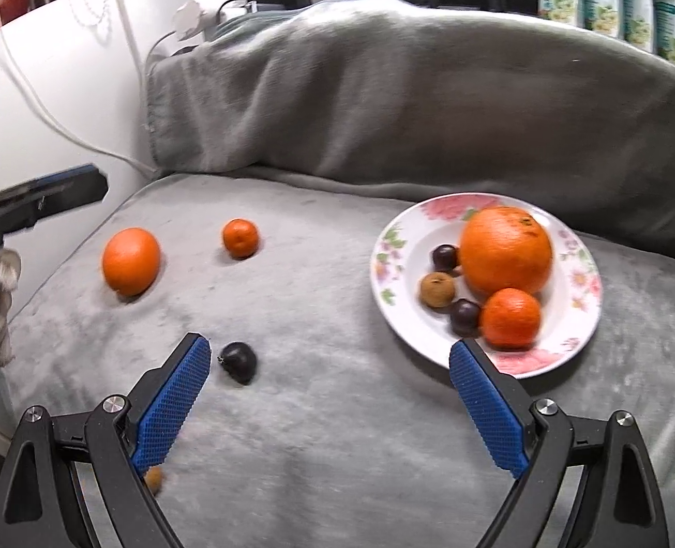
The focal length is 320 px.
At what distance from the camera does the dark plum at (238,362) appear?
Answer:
20 cm
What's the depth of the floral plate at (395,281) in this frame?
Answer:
22 cm
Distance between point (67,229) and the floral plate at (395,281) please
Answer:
48 cm
